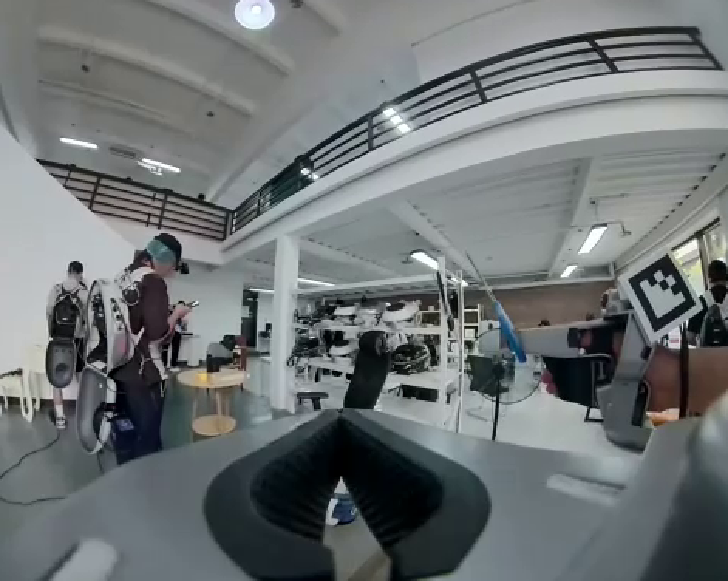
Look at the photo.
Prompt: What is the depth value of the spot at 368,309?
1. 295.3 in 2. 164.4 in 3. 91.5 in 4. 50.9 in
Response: 3

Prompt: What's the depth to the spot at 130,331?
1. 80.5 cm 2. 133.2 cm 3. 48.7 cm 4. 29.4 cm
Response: 1

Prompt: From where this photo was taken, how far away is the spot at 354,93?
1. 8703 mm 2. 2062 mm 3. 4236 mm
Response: 3

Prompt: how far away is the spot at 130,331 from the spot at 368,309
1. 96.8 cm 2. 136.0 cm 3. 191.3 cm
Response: 3

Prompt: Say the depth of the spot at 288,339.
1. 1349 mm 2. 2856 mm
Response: 2

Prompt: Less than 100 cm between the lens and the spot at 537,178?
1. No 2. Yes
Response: 1

